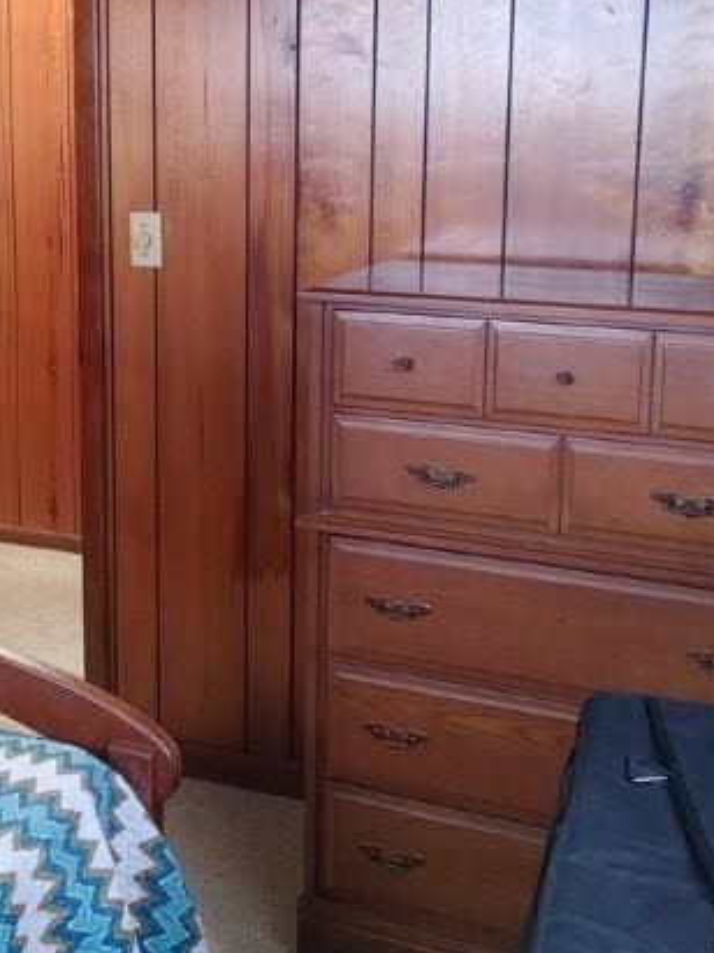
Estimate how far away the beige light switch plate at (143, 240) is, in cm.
265.8
